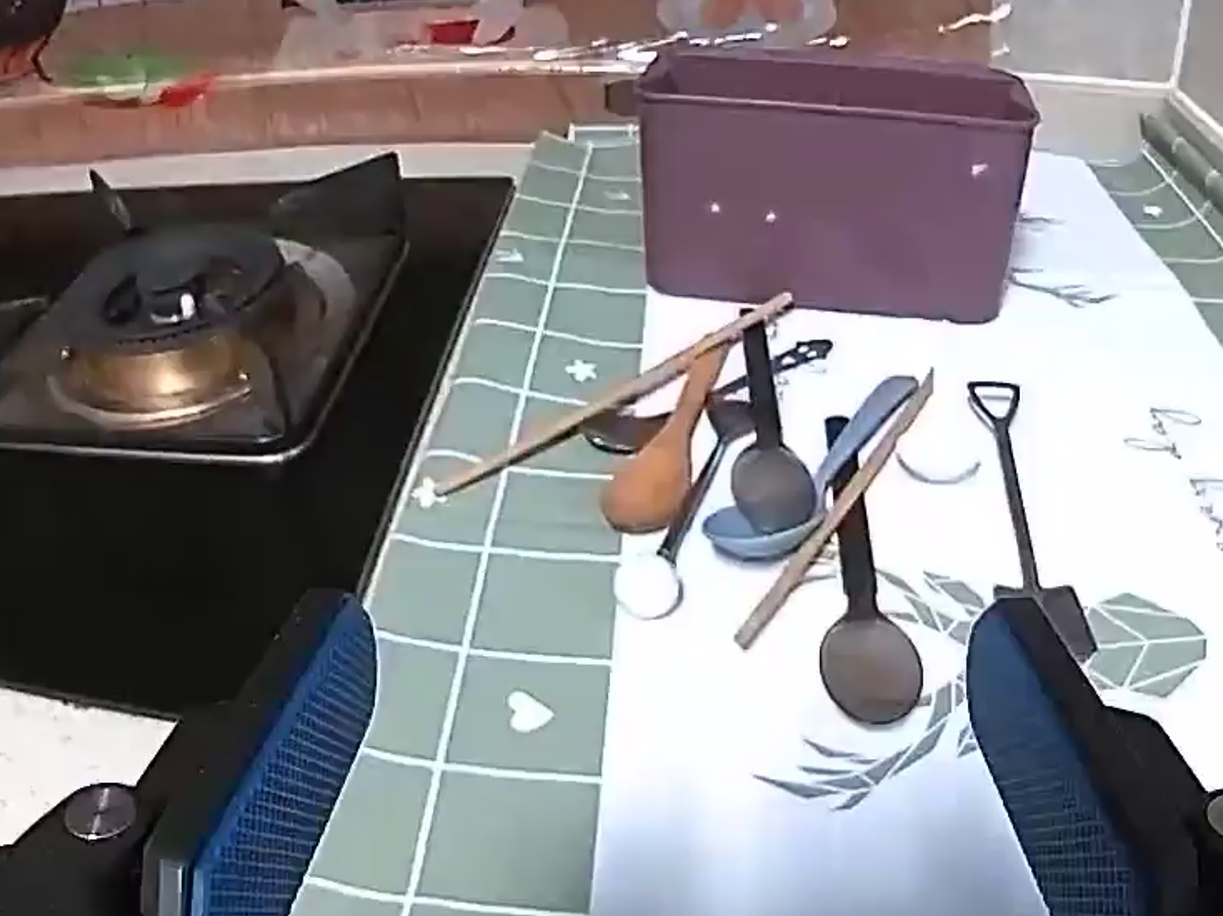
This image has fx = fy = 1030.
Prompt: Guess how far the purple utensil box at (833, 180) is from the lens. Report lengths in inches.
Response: I'd estimate 18.5in.

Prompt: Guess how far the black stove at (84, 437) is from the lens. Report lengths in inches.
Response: I'd estimate 15.9in.

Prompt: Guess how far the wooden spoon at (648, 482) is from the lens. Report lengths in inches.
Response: I'd estimate 15.2in.

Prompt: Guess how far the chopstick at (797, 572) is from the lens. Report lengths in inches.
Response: I'd estimate 13.6in.

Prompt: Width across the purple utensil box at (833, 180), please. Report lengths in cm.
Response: Roughly 17.8cm.

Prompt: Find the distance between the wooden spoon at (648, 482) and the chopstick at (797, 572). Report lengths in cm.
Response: They're about 7.0cm apart.

